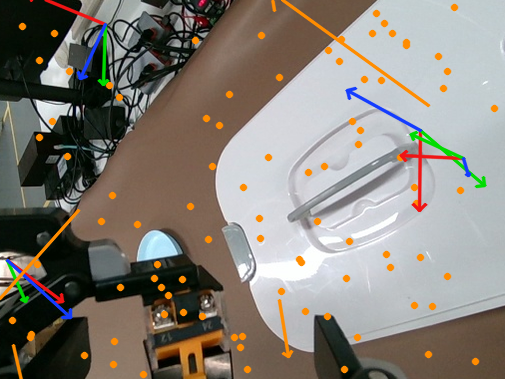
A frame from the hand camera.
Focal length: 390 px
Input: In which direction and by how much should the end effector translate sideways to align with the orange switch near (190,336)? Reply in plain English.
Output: The side-to-side move that centers the gripper on the orange switch near (190,336) is 0.002 meters to the left.
